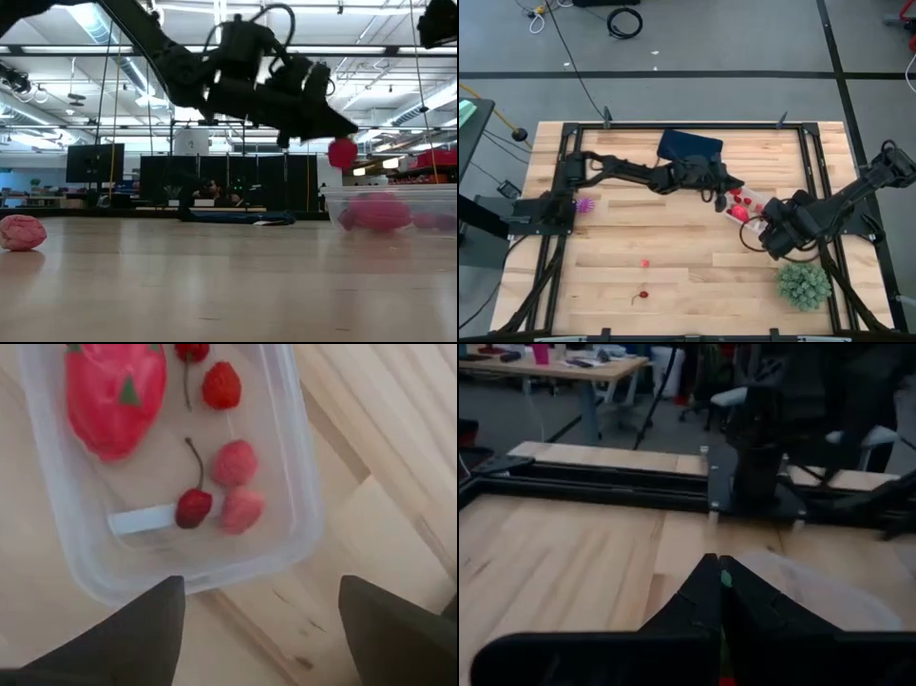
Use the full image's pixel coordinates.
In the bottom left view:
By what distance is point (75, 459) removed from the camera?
205mm

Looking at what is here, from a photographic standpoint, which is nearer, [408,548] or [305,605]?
[305,605]

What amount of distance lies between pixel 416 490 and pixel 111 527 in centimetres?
21.8

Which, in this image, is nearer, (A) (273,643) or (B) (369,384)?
(A) (273,643)

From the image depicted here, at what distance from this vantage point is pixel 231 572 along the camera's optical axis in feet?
0.738

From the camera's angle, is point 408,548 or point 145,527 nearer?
point 145,527

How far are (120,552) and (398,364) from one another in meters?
0.242

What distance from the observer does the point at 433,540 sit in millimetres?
276

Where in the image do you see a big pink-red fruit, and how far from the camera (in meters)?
(114, 379), 0.167 meters

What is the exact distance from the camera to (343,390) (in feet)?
0.856

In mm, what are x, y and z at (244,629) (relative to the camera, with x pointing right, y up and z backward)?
(10, -71, -226)

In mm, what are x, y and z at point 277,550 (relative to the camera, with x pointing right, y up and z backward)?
(32, -22, -234)

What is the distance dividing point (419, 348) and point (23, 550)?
309 mm

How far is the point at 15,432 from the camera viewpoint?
19.8 centimetres

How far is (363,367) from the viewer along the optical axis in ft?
0.879

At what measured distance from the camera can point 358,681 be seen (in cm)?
24.7

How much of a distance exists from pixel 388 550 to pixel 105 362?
0.216m

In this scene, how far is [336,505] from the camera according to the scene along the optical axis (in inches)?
9.93

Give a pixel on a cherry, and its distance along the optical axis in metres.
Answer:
(196, 506), 0.205 metres
